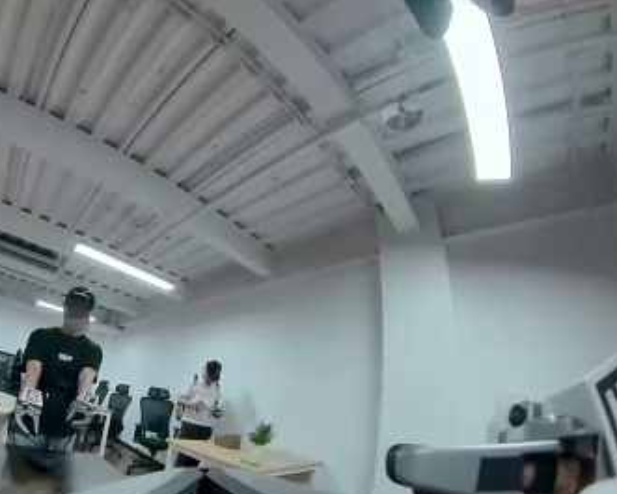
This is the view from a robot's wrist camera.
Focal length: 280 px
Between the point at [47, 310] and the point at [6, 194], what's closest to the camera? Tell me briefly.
The point at [6, 194].

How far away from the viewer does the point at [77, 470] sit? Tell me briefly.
It's roughly 57 centimetres from the lens.

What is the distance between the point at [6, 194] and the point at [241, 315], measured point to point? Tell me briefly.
321 centimetres

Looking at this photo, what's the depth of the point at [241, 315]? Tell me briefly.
328 centimetres from the camera.

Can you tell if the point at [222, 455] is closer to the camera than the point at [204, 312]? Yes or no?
yes

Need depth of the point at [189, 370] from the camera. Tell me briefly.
It's about 327 centimetres away.

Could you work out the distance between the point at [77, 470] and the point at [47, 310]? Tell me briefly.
Looks like 510 centimetres.

